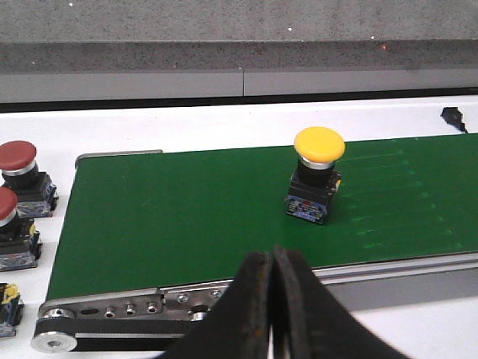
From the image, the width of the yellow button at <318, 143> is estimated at 3.6 centimeters.
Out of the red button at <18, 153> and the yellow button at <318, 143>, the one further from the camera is the red button.
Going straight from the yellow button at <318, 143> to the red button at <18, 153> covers 27.7 centimeters.
